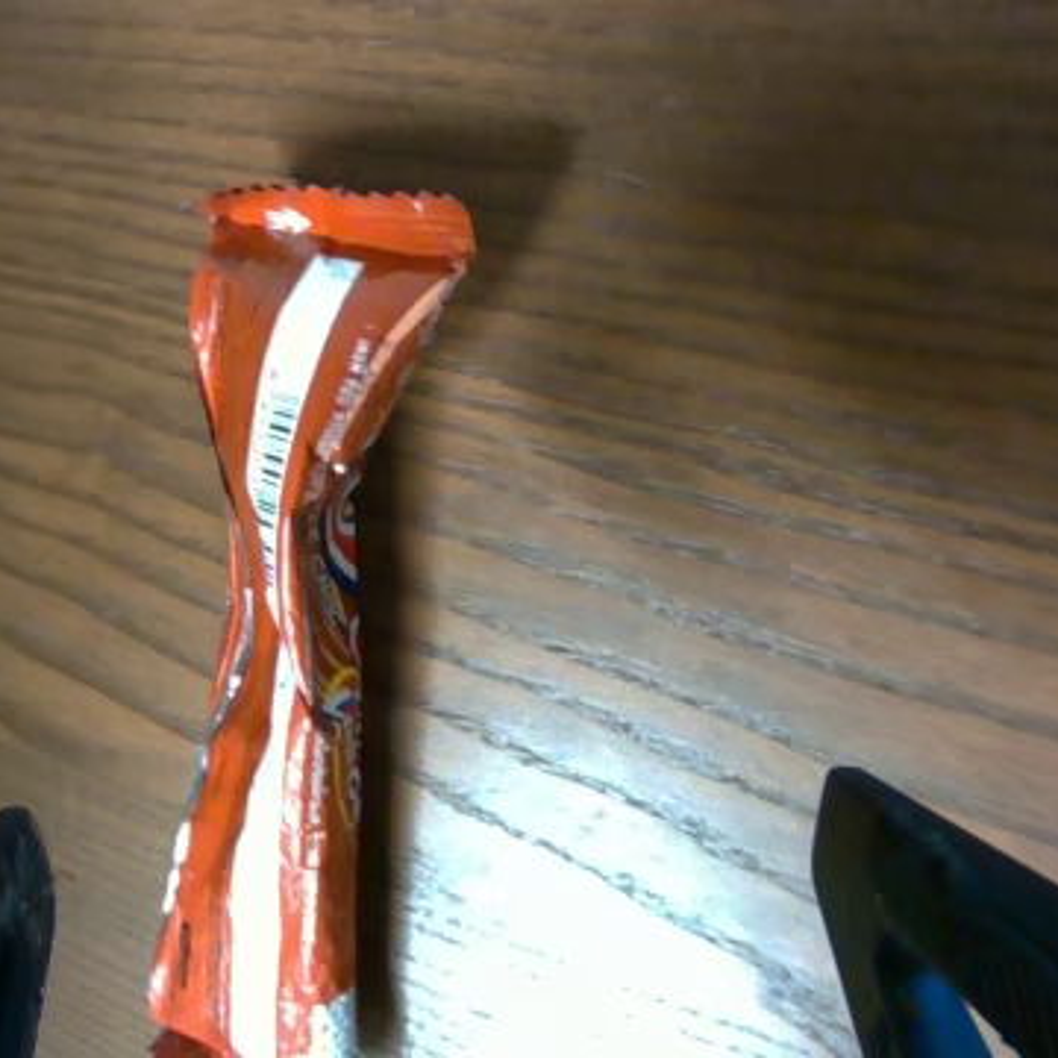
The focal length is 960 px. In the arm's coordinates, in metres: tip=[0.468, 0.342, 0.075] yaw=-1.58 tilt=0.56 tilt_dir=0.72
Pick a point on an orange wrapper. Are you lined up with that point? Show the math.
Orange wrapper: pixel (333, 265)
Spot straight below the gripper: (582, 716)
Error right in the picture ≈ -0.030 m
Error up in the picture ≈ 0.073 m
Picture right, in the arm's axes = (cos(yaw), sin(yaw)) = (cos(-1.58), sin(-1.58)) = (-0.009, -1.000)
Picture up, in the arm's axes = (-sin(yaw), cos(yaw)) = (1.000, -0.009)
Move = error right × picture right + error up × picture up = -0.030 × (-0.009, -1.000) + 0.073 × (1.000, -0.009) = (0.073, 0.029) m
Target = tip + move = (0.468, 0.342) + (0.073, 0.029) = (0.541, 0.371) m
Length of the move = √(0.073² + 0.029²) = 0.079 m
Lined up (within 0.02 m)? 0.079 ≥ 0.02, so no
